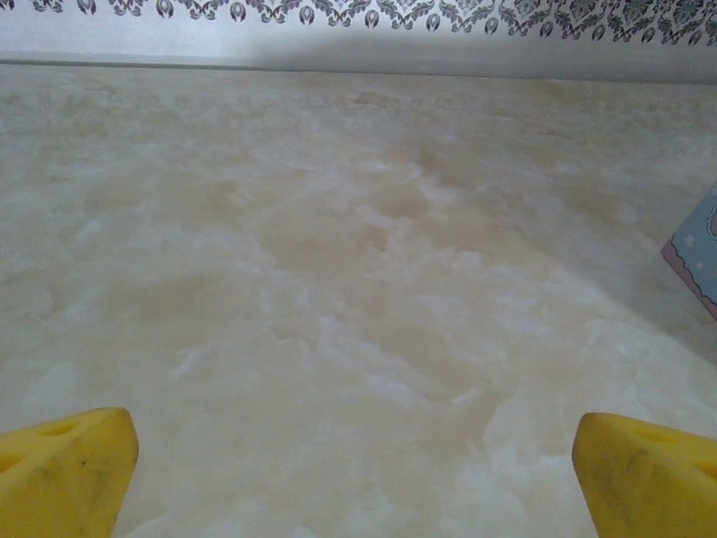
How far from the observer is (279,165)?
29.5 cm

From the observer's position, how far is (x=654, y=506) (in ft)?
0.23

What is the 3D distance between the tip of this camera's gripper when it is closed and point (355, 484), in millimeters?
75

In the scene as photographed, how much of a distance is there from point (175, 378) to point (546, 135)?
33.7 centimetres

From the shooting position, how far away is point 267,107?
0.35 metres

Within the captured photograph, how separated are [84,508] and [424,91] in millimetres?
400

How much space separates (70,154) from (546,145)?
34.7cm

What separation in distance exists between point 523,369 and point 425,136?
0.21m

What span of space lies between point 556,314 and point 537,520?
0.10 m

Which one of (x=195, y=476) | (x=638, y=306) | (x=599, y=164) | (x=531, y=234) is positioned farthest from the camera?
(x=599, y=164)

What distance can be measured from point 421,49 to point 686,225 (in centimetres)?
29.1

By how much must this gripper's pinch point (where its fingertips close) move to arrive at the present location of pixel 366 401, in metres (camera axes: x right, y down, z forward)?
(0.006, 0.018, 0.086)

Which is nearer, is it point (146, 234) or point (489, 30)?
point (146, 234)

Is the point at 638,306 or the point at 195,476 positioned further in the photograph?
the point at 638,306

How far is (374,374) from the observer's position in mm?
189

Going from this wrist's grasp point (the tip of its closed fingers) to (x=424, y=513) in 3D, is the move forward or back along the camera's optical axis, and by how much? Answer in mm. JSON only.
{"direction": "forward", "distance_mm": 58}

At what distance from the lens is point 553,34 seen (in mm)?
441

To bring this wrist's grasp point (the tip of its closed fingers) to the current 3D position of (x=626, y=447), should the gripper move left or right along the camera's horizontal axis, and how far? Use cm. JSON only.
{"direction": "right", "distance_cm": 4.8}

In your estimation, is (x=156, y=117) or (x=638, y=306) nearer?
(x=638, y=306)

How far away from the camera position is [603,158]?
34.6 centimetres

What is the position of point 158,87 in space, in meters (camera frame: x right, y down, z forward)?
(-0.157, -0.151, 0.357)

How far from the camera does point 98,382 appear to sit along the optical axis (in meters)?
0.17

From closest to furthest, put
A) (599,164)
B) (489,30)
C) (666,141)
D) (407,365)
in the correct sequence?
(407,365) → (599,164) → (666,141) → (489,30)

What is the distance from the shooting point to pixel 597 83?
1.505 ft

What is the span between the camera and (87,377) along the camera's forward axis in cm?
17.5

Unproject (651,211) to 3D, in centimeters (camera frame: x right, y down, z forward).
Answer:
(20.6, -4.2, 29.9)

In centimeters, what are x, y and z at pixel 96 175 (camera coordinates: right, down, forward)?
(-15.6, -6.0, 26.9)
